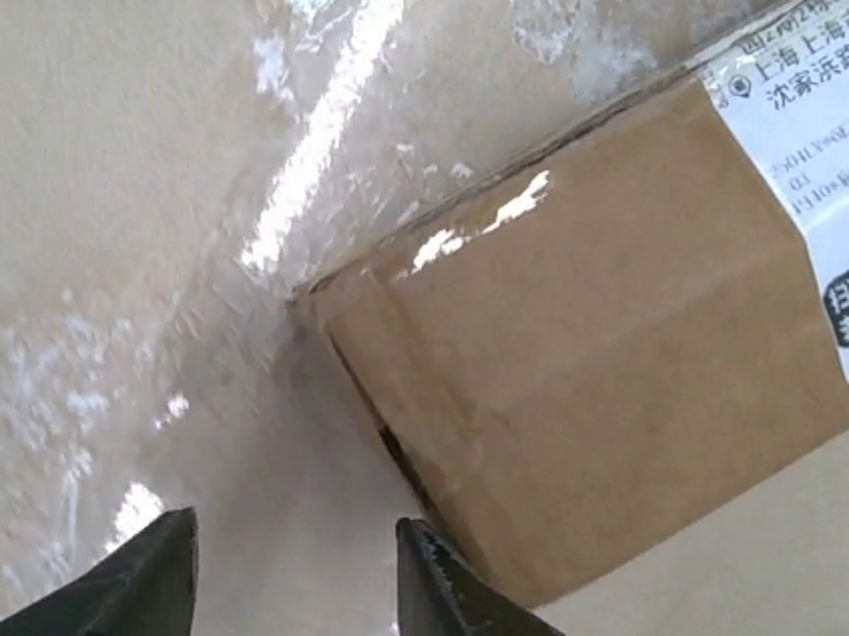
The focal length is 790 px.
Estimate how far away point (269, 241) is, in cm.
20.3
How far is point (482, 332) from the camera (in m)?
0.13
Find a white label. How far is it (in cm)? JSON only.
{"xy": [839, 95], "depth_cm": 12.8}
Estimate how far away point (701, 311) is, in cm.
13.2
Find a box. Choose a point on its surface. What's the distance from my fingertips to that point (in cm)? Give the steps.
Where the fingertips would meet: pixel (294, 533), depth: about 14.8 cm
Box: pixel (599, 346), depth: about 13.2 cm
Forward = object depth - fingertip depth = 13.2 - 14.8 = -1.6 cm
Right of the fingertips: about 5.2 cm
Down from the fingertips: about -3.4 cm
Distance = sqrt(forward^2 + right^2 + down^2) = sqrt((-1.6)^2 + 5.2^2 + (-3.4)^2) = 6.4 cm
